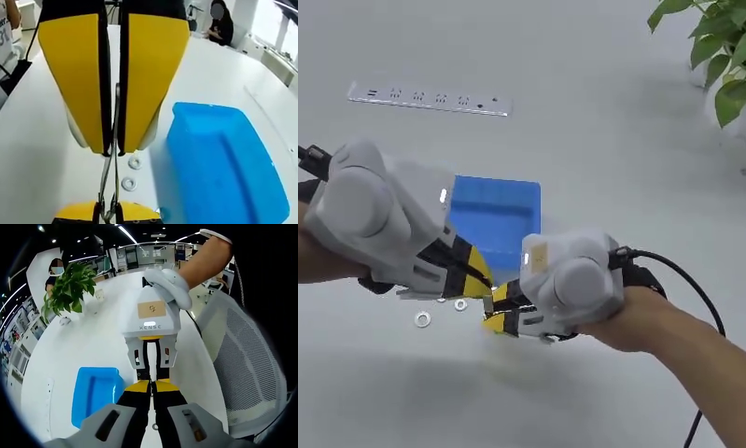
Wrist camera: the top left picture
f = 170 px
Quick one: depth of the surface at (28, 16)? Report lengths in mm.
About 2617 millimetres.
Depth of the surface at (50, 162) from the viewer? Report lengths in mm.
The surface at (50, 162) sits about 156 millimetres away.
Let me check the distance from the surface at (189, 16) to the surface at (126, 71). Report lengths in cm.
That's roughly 252.7 centimetres.
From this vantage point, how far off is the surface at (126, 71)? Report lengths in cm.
It's about 5.0 centimetres away.
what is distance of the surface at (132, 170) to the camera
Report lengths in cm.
17.7 centimetres from the camera.
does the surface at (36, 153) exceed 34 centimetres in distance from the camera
no
